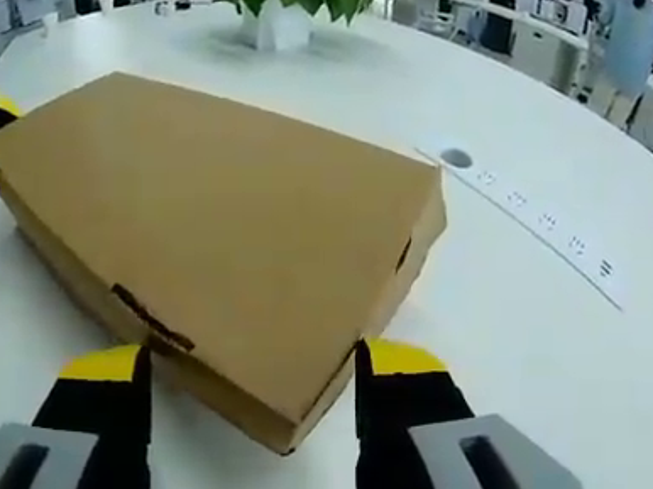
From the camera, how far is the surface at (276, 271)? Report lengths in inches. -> roughly 4.9 inches
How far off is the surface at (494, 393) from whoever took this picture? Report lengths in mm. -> roughly 196 millimetres
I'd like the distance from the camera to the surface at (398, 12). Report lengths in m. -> roughly 3.970 metres
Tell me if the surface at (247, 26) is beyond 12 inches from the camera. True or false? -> true
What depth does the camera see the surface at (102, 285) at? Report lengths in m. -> roughly 0.113 metres
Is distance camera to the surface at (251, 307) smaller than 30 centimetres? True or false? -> true
